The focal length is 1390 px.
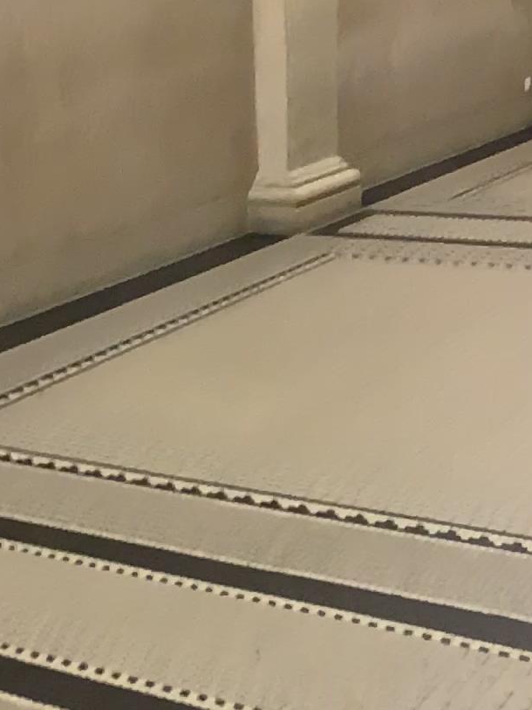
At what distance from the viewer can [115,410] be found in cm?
423

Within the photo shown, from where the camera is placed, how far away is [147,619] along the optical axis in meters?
2.87

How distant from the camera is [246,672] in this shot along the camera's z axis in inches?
104

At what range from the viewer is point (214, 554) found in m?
3.19

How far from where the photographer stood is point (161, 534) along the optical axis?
331cm
